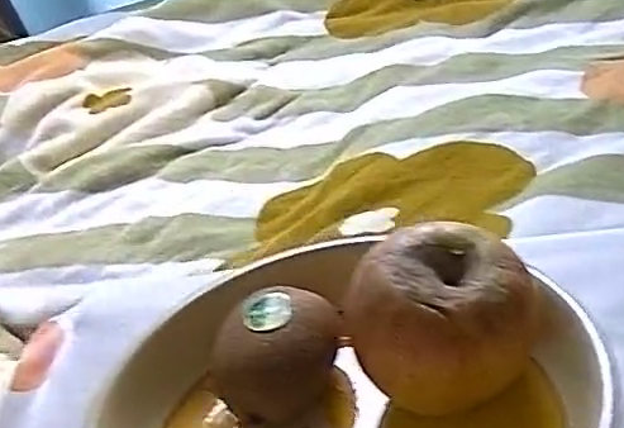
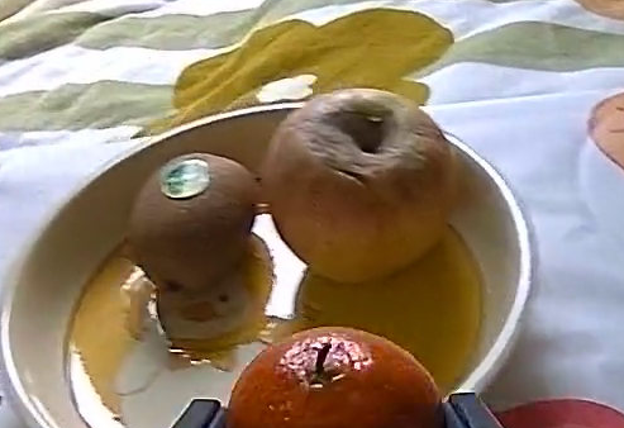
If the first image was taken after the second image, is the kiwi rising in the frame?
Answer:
no
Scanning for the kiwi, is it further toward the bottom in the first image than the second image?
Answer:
yes
